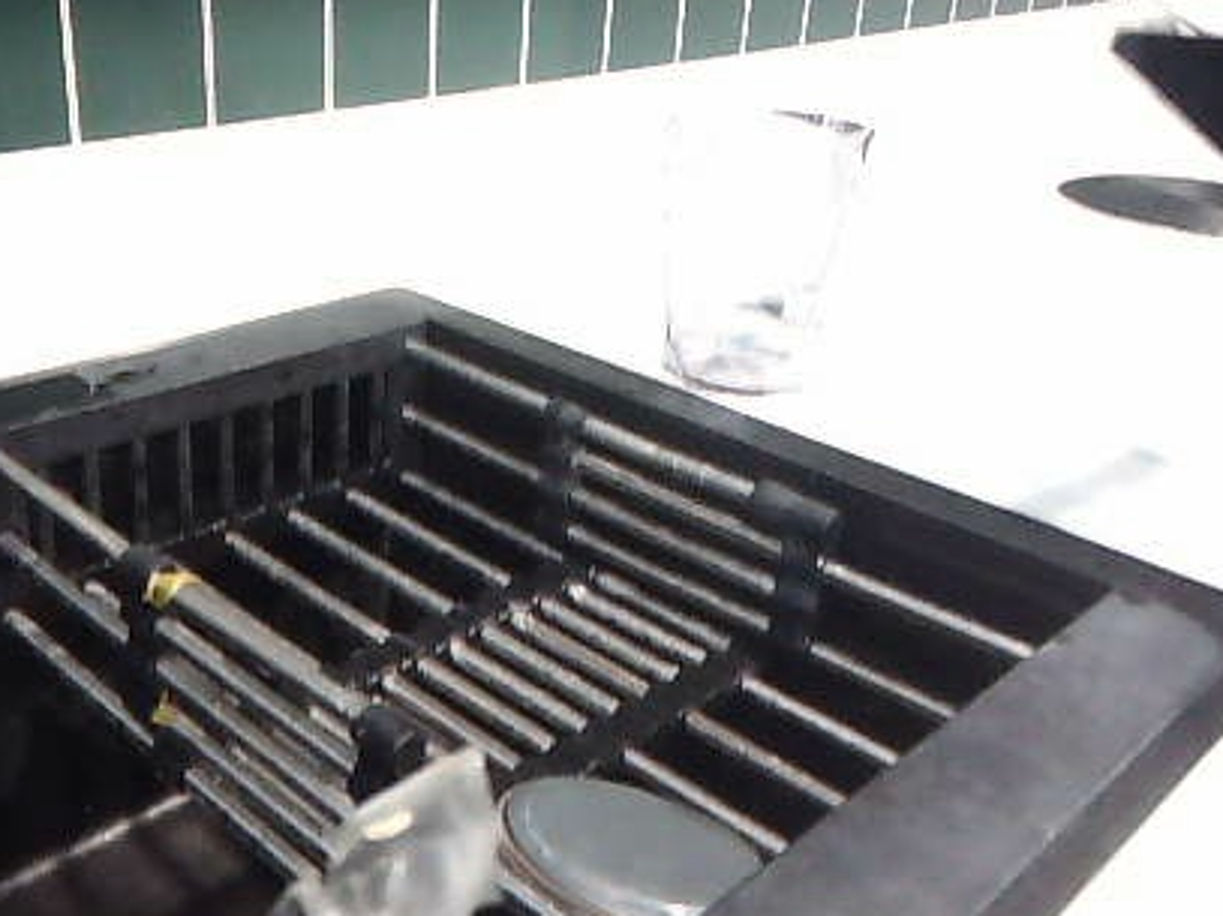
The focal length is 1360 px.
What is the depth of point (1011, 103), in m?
1.165
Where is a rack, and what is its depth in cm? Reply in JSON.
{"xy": [449, 605], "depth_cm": 51.5}
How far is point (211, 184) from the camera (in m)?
0.690
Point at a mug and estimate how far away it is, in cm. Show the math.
Pixel: (755, 247)
Edge pixels: (731, 392), (778, 108)
Size in the image = sqrt((778 - 731)**2 + (392 - 108)**2) = 288 px
Physical size ~ 11.1 cm
Depth = focal length * physical size / size in the image = 1360 * 11.1 / 288 = 52.4 cm
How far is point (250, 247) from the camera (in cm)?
70.9
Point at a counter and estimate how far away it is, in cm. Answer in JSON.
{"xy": [1140, 454], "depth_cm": 50.7}
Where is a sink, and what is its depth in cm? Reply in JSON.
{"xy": [899, 887], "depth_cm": 27.8}
